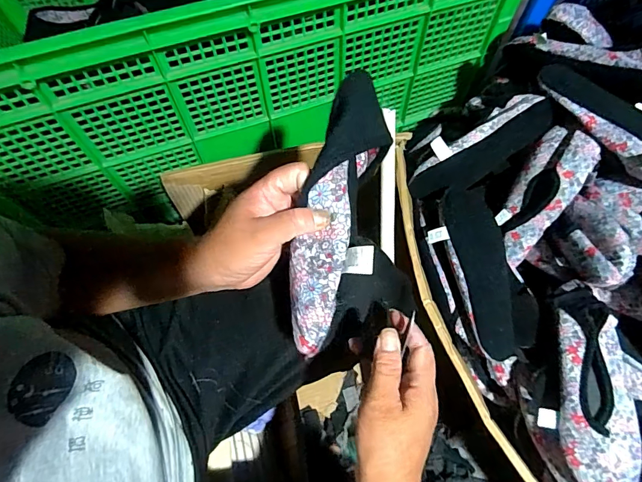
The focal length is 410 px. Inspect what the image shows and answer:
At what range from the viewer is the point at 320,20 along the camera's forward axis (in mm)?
613

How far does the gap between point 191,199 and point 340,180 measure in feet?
1.54

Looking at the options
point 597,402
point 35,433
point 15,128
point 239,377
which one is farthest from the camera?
point 15,128

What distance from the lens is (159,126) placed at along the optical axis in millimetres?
677

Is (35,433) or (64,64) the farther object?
(64,64)

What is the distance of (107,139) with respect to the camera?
2.182 feet

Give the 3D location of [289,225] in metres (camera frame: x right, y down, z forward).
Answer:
(-0.024, -0.012, 0.318)

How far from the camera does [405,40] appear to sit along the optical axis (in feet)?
2.32

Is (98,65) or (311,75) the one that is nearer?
(98,65)

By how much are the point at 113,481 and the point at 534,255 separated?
603mm

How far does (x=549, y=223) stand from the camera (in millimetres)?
605

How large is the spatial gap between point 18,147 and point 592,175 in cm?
84.1

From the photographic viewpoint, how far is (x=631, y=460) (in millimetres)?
498

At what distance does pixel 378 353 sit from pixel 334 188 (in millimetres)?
136

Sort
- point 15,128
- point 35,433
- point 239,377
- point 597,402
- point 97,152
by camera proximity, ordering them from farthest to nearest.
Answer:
point 97,152 → point 15,128 → point 597,402 → point 239,377 → point 35,433

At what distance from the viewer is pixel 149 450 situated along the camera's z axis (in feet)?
1.08

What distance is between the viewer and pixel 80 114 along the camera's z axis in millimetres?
607

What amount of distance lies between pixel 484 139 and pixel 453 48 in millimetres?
261

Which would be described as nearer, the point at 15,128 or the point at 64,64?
the point at 64,64

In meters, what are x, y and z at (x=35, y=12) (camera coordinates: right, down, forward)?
(-0.613, -0.491, 0.882)

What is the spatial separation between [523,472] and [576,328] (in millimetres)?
192

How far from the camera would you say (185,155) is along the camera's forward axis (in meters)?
0.75

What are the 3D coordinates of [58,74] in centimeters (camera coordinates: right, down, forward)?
(-34.0, -21.6, 53.4)
